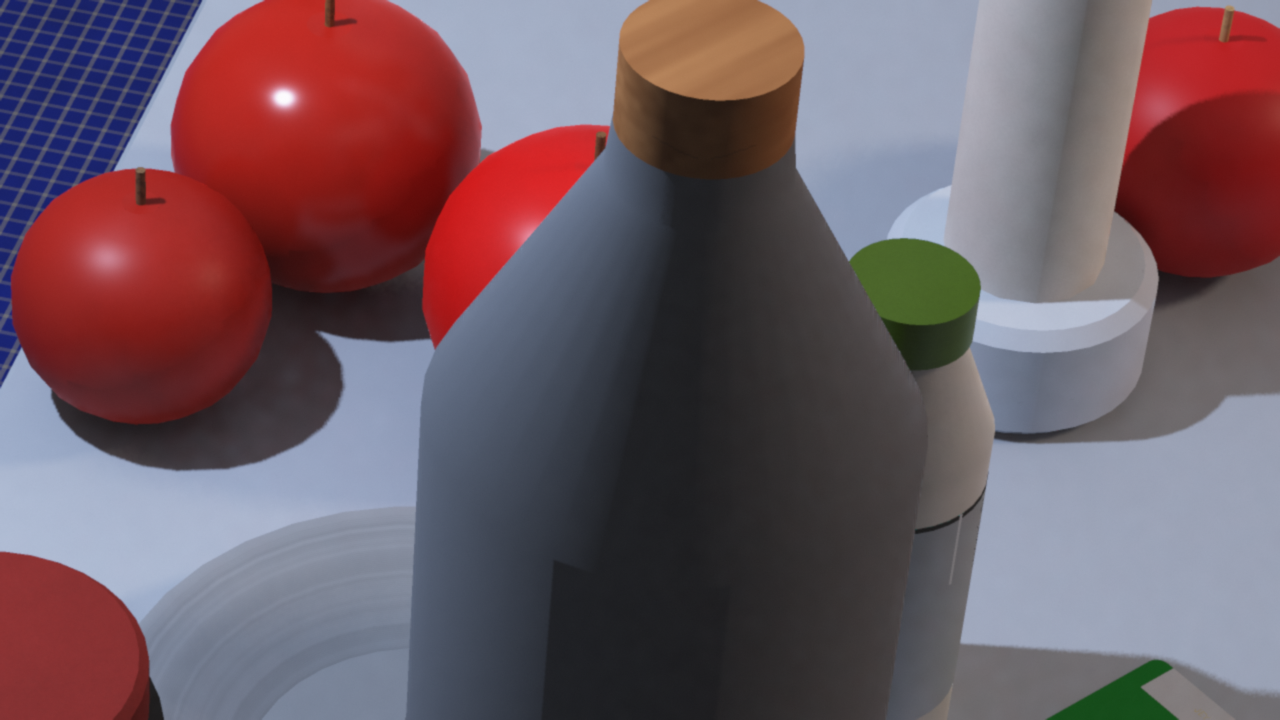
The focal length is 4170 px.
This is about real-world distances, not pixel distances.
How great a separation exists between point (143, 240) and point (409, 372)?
0.300ft

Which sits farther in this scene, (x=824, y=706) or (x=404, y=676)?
(x=404, y=676)

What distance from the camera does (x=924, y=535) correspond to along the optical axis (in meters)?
0.93

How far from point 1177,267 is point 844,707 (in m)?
0.41

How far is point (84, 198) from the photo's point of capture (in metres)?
1.03

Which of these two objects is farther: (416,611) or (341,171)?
(341,171)

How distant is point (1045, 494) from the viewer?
1.06 m

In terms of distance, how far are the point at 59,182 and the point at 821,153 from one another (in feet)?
3.92

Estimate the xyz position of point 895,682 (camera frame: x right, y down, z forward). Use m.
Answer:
(0.059, 0.075, 0.963)

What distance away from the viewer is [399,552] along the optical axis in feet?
3.30

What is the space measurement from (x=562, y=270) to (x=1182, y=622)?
379mm

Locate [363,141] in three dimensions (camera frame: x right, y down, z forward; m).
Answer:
(-0.070, -0.055, 1.053)

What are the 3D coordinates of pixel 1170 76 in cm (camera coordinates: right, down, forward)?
(13.9, -7.4, 109.3)

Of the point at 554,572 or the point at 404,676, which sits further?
the point at 404,676

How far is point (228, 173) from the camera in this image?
41.71 inches

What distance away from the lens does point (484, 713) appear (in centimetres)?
72.4

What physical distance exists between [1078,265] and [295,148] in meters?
0.20

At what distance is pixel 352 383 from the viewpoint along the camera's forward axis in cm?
107.5

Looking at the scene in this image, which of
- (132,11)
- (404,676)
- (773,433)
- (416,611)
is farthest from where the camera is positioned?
(132,11)

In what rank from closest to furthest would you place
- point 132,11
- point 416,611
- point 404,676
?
point 416,611 < point 404,676 < point 132,11

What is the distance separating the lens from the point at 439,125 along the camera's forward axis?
41.96 inches

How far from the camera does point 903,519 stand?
71.1 centimetres

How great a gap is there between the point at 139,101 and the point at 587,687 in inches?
66.43
